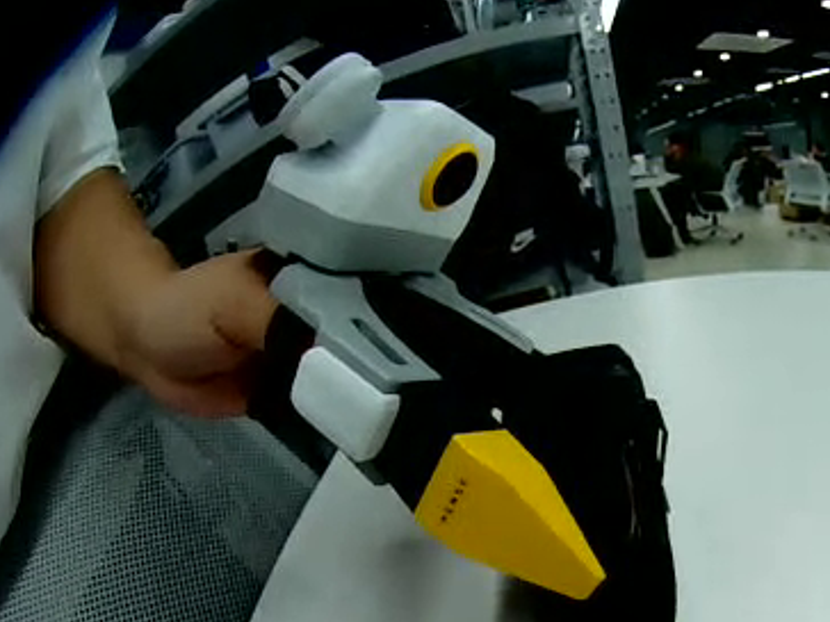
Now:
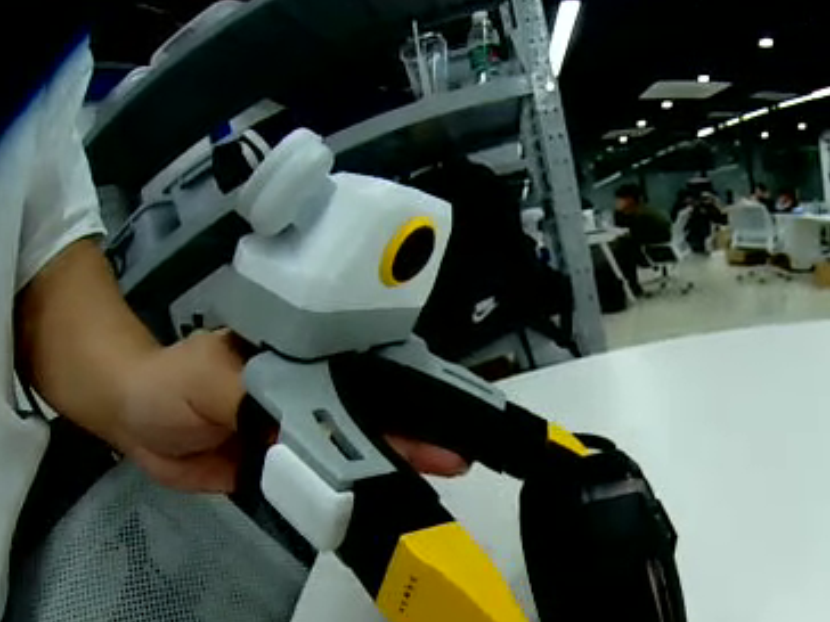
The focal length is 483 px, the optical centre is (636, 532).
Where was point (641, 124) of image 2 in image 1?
[698, 74]
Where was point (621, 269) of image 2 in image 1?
[670, 215]
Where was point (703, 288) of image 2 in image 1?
[753, 240]
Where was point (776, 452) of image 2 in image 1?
[803, 390]
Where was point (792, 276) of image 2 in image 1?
out of view
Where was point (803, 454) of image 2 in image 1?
out of view
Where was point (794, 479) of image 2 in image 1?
[818, 418]
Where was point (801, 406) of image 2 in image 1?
out of view
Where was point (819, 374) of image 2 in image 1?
out of view
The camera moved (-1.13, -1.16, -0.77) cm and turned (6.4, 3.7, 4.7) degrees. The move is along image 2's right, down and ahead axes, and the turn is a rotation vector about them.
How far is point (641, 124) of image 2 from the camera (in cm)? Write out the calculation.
Match in image 1: (698, 74)
Lens distortion: too large to triangulate
Depth by eye ≈ 406.2 cm
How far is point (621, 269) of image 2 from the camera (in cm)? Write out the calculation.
Match in image 1: (670, 215)
Lens distortion: too large to triangulate
Depth by eye ≈ 381.3 cm
